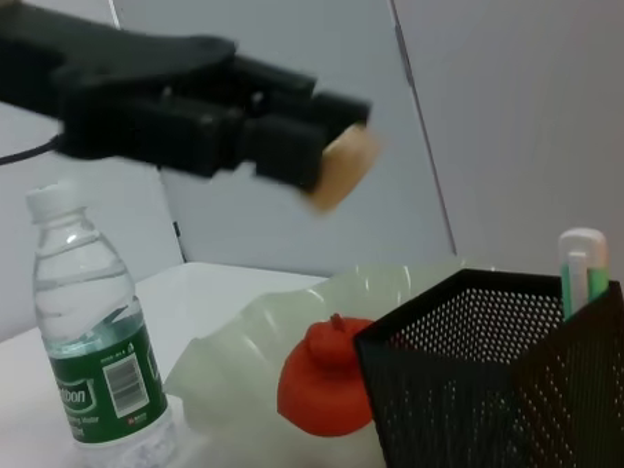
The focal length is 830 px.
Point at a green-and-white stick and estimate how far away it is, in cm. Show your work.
Location: (579, 274)
Edge pixels: (581, 228), (587, 304)
Size in pixels = sqrt((587 - 581)^2 + (304 - 228)^2) = 76 px
Physical size: about 2.7 cm
Distance = focal length * physical size / size in pixels = 830 * 2.7 / 76 = 29.5 cm
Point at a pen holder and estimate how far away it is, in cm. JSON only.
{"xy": [503, 375], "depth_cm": 26.7}
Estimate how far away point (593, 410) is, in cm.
29.2
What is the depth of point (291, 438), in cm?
38.5
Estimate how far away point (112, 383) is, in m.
0.484
